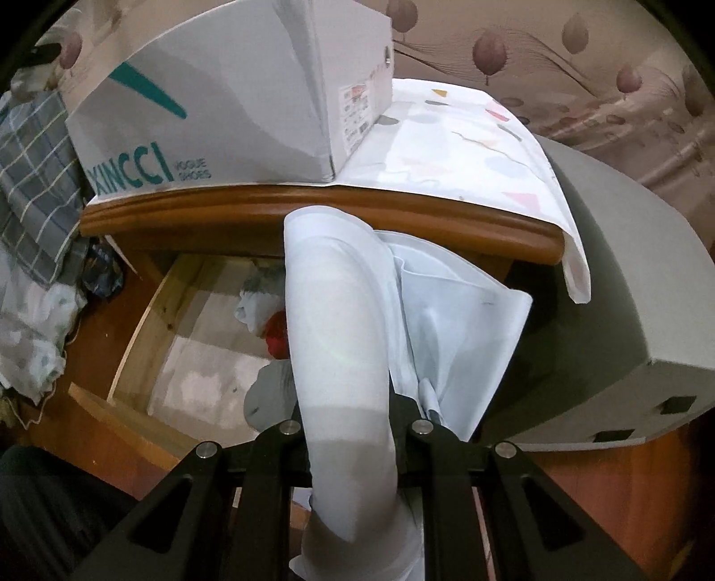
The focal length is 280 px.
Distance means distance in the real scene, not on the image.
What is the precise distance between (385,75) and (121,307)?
1.068m

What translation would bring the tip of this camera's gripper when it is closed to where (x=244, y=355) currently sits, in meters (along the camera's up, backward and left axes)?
(-0.030, -0.207, 0.146)

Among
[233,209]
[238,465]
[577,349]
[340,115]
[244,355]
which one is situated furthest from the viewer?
[244,355]

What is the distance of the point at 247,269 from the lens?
1.369ft

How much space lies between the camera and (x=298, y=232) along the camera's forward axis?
0.386ft

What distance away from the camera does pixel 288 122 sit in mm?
113

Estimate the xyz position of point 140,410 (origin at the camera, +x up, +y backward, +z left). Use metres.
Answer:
(-0.147, -0.274, 0.297)

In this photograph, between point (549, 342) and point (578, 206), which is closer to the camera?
point (578, 206)

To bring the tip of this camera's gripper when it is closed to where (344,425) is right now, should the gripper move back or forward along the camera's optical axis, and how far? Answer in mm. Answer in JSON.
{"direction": "back", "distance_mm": 52}

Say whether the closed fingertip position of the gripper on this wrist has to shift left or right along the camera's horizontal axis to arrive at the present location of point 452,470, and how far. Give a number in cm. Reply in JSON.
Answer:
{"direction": "right", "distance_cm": 2.5}

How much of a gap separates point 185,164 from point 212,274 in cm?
30.1

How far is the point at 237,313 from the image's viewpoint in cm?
34.6

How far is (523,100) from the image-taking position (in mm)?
328

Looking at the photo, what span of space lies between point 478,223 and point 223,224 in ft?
0.521

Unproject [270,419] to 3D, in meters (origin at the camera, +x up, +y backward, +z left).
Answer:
(-0.118, -0.256, 0.088)

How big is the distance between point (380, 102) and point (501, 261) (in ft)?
0.605

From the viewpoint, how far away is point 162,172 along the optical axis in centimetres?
15.4

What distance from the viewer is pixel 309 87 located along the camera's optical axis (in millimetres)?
97

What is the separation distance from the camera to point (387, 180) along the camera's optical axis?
0.454 ft

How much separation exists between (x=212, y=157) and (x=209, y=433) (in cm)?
29.8

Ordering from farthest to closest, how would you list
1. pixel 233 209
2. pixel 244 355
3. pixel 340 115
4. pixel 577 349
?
pixel 244 355 → pixel 577 349 → pixel 233 209 → pixel 340 115

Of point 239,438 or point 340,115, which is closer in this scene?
point 340,115

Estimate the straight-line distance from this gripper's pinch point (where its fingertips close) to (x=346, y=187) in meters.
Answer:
0.101

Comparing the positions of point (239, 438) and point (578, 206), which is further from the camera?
point (239, 438)

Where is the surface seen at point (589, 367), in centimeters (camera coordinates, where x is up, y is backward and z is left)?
(-5.5, -17.1, -20.3)

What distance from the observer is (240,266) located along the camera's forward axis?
424 mm

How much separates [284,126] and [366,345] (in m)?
0.112
